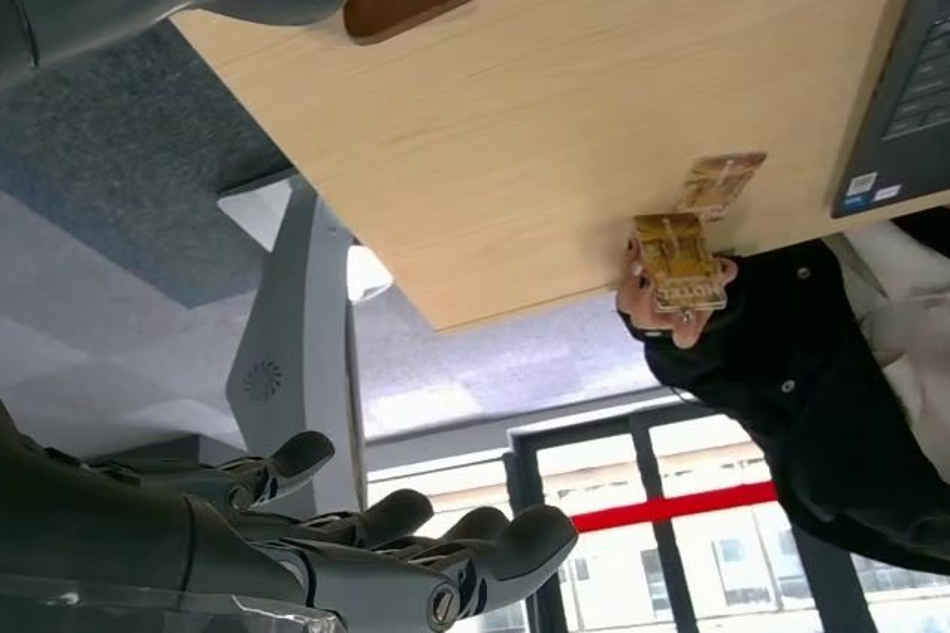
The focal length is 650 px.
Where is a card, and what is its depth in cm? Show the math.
Position in the image: (683, 269)
Edges: (667, 214), (694, 309)
Span in the image = √((694 − 667)² + (309 − 214)²) = 99 px
Actual span ≈ 8.2 cm
Depth = focal length × actual span / span in the image = 650 × 8.2 / 99 = 53.8 cm
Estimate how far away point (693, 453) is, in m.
3.422
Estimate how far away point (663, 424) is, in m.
3.434
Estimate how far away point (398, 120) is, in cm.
40.5
